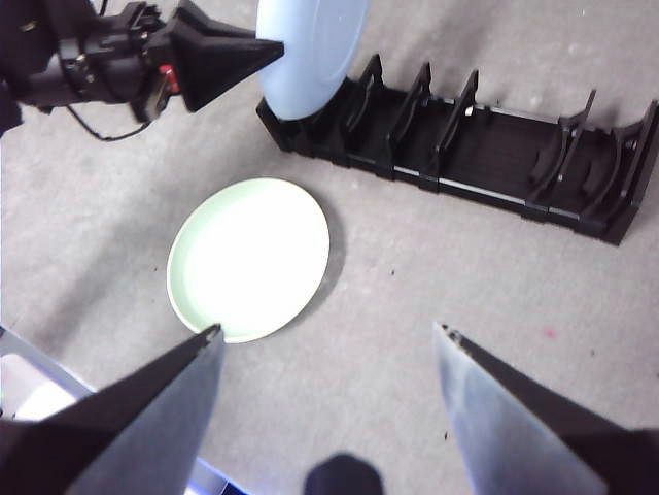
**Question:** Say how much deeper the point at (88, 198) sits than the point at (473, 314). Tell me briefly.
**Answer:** My estimate is 8.5 inches.

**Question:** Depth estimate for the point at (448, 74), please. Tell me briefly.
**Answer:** 23.0 inches or so.

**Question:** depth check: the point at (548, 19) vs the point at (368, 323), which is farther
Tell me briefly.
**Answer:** The point at (548, 19) is further away.

